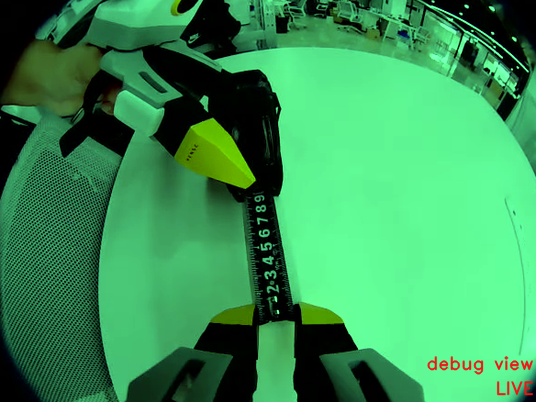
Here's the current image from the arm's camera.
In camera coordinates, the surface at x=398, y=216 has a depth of 0.14 m.
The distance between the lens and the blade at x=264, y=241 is 0.12 m.
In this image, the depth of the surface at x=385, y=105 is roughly 0.20 m.
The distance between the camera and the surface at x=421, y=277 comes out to 0.11 m.
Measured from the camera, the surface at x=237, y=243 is 0.15 m away.
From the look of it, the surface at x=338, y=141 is 0.18 m from the camera.
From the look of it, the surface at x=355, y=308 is 0.11 m from the camera.
